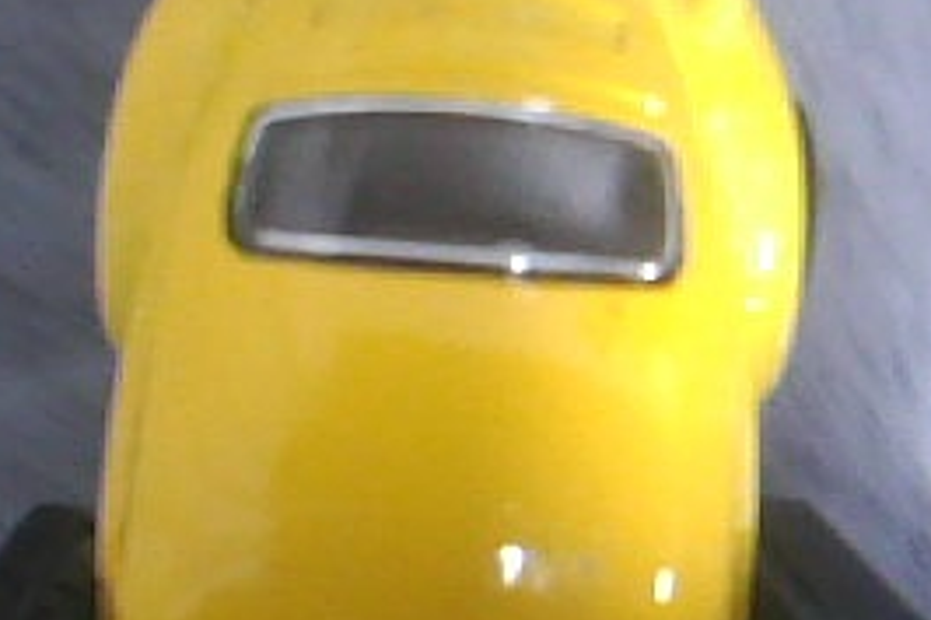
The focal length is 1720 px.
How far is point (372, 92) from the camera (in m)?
0.10
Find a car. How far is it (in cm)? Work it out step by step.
Pixel: (428, 513)
Edges: (108, 471), (757, 510)
Size in the image = sqrt((757 - 108)**2 + (510 - 471)**2) = 650 px
Real size ~ 3.7 cm
Depth = focal length * real size / size in the image = 1720 * 3.7 / 650 = 9.8 cm
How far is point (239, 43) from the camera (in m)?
0.11
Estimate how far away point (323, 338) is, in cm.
9.5
